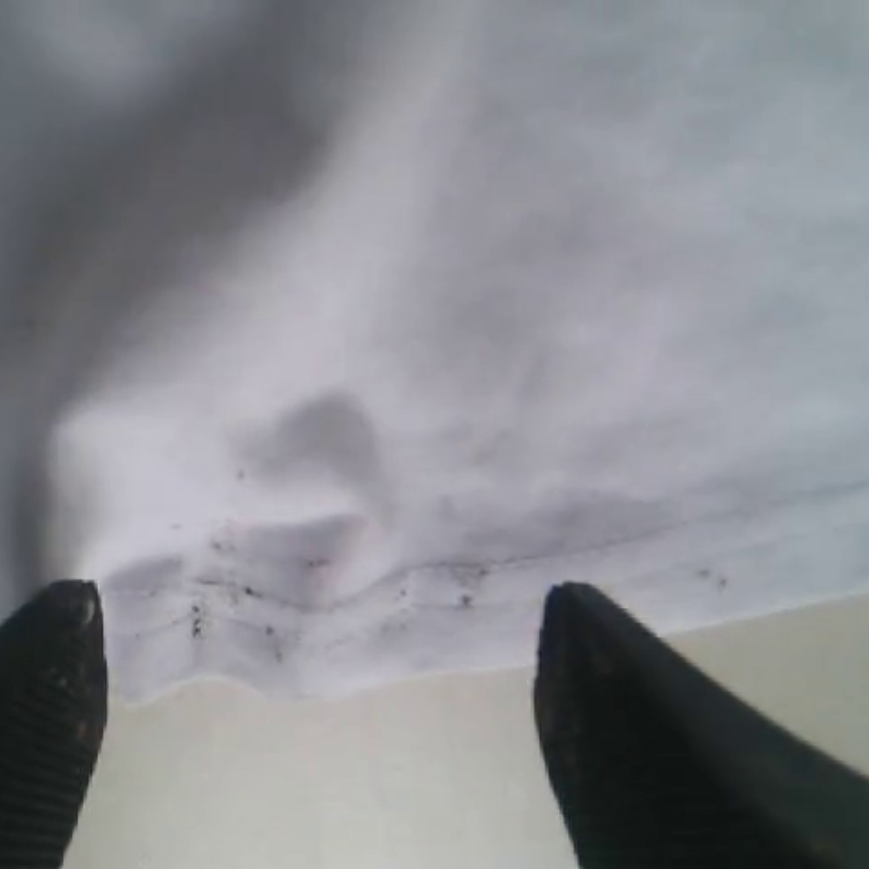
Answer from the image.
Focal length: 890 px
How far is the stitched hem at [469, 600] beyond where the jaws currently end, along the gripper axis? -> roughly 0.030 metres
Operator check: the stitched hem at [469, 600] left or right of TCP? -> right
